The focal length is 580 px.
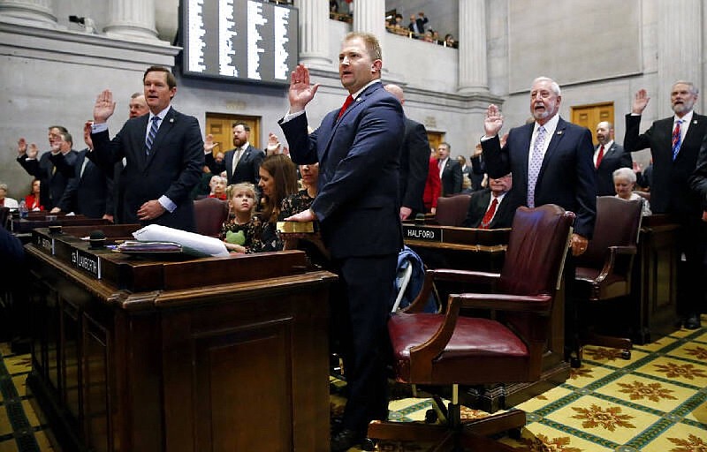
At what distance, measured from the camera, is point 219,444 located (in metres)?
1.67

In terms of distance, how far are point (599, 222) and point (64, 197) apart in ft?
15.2

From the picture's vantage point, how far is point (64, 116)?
714 cm

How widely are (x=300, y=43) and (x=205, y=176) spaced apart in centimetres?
366

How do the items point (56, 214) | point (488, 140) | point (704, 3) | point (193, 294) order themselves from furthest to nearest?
1. point (704, 3)
2. point (56, 214)
3. point (488, 140)
4. point (193, 294)

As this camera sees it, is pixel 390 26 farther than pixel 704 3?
Yes

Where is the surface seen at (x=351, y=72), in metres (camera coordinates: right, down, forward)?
(-0.01, -0.61, 2.29)

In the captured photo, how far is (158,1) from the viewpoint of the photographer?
27.3ft

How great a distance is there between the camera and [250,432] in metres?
1.74

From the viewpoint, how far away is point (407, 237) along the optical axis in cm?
324

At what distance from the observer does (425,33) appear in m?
12.8

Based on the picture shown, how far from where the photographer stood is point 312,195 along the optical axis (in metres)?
3.11

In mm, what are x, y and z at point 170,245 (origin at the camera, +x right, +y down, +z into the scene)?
(-528, 57, 1658)

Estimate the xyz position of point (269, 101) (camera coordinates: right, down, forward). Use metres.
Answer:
(-1.36, -2.04, 9.39)

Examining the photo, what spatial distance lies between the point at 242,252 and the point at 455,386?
97 centimetres

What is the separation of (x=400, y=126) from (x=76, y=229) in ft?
5.60

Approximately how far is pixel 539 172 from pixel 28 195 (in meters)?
6.40

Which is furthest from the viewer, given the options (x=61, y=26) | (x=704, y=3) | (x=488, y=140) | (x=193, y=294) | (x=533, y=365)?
(x=704, y=3)

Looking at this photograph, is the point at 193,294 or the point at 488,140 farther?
the point at 488,140

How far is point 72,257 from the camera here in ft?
6.82

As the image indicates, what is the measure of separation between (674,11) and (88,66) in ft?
31.3

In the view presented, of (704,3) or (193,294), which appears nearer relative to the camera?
(193,294)

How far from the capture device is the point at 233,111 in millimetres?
8984
